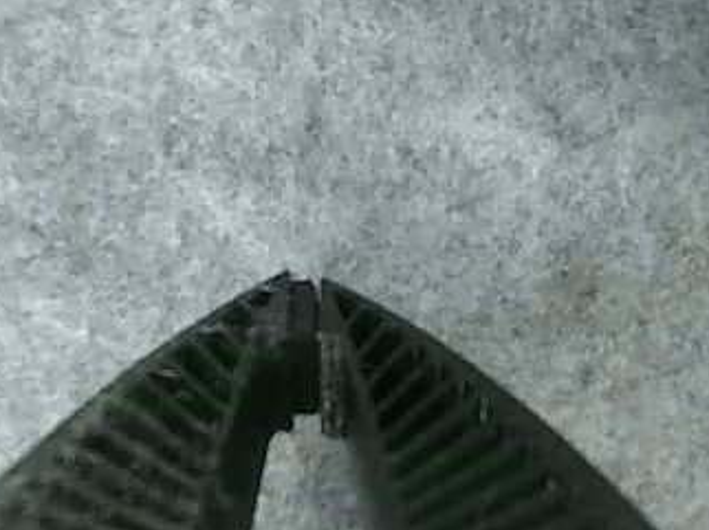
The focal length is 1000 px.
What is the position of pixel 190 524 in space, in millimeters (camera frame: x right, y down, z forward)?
(-14, 22, 90)

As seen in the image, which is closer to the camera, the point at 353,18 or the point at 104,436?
the point at 104,436

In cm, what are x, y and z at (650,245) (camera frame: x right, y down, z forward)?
(4.1, -0.3, 13.9)

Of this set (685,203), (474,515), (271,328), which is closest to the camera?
(474,515)

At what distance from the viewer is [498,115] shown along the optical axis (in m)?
0.137

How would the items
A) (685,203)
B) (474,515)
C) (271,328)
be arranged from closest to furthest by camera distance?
(474,515) → (271,328) → (685,203)

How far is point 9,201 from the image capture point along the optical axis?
134mm

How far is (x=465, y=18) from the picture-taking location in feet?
0.446

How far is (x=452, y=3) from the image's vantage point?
0.136 m

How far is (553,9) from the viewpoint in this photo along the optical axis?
0.136 meters

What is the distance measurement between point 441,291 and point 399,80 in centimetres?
3.0

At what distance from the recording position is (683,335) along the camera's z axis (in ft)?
0.458

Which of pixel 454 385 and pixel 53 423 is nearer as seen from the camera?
pixel 454 385

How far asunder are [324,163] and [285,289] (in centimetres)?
1.9

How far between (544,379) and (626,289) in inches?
0.66

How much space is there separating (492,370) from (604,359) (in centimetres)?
1.6

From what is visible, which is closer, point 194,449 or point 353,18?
point 194,449

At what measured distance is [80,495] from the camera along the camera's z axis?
0.303 ft

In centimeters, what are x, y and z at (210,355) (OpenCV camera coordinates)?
(-1.6, 1.0, 11.3)

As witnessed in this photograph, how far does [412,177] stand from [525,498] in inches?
2.18

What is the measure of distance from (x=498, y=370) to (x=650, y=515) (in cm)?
2.9

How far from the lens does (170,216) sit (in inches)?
5.34

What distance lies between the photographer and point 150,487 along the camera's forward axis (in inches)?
3.67
